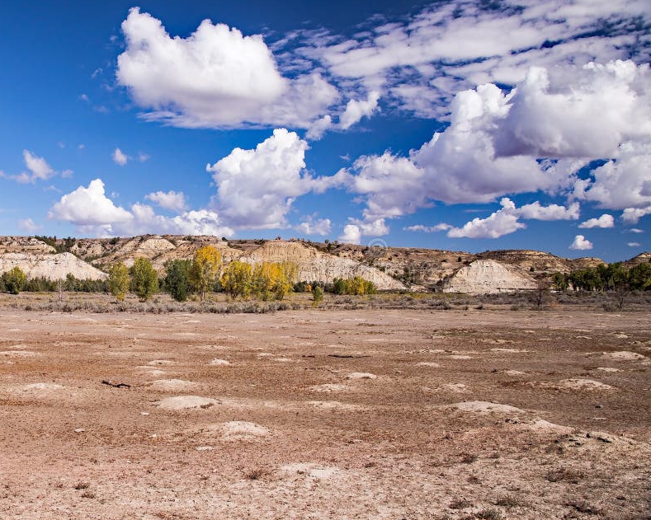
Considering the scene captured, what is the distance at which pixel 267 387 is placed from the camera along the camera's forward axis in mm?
15598

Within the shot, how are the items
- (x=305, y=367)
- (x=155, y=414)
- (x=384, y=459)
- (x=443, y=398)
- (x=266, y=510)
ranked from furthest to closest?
(x=305, y=367), (x=443, y=398), (x=155, y=414), (x=384, y=459), (x=266, y=510)

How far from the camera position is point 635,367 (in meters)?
19.9

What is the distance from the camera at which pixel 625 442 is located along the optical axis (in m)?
9.36

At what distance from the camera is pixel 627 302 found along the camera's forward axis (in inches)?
2732

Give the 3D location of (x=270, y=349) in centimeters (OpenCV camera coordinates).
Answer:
(-267, 431, 2525)

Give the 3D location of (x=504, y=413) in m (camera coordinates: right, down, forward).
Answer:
(4.05, 3.48, 11.85)

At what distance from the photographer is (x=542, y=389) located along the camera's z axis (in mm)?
15545

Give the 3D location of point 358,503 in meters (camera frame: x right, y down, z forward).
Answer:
(0.43, 3.21, 6.89)

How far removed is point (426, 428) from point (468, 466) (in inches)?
98.7

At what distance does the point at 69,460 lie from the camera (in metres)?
8.56

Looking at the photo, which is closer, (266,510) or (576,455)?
(266,510)

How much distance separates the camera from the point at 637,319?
44.6m

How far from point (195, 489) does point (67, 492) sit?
5.54ft

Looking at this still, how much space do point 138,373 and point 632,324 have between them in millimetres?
37153

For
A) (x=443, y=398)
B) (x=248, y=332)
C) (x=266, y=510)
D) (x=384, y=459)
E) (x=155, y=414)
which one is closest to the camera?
(x=266, y=510)

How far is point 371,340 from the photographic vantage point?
2943 cm

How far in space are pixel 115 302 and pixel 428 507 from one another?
216ft

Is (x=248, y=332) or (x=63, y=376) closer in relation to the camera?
(x=63, y=376)

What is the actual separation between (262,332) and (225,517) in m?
27.6

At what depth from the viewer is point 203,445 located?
9544 millimetres

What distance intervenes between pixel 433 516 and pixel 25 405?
10611 millimetres
